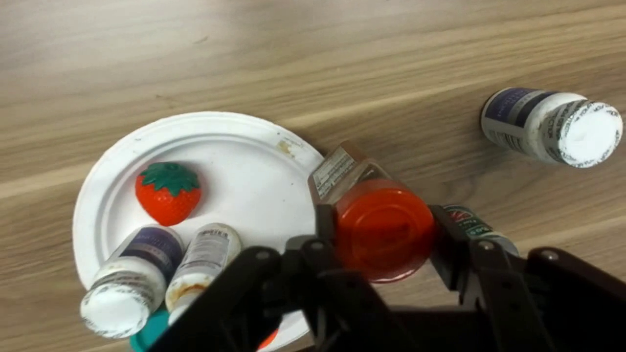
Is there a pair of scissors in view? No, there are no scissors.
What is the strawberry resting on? A white plate.
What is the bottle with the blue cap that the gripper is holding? Its cap is red, not blue.
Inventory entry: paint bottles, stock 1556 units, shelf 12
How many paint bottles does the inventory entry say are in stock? 1556 units
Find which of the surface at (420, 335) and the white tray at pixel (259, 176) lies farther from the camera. the white tray at pixel (259, 176)
